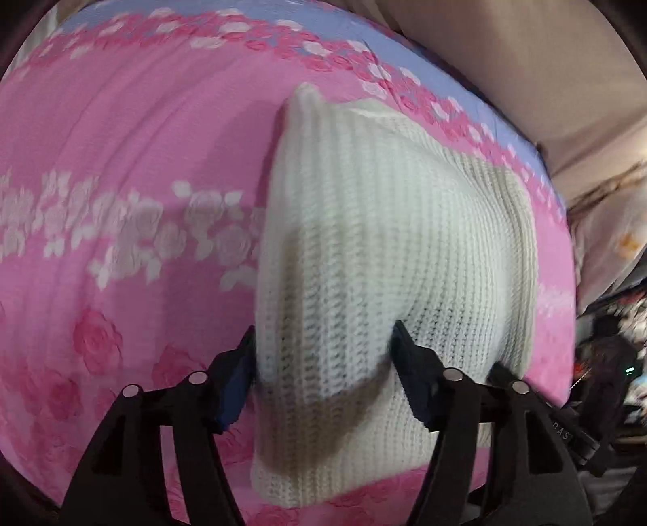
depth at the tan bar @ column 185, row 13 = Not in this picture.
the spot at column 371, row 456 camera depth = 89 millimeters.
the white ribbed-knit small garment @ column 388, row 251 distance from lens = 102 millimeters.
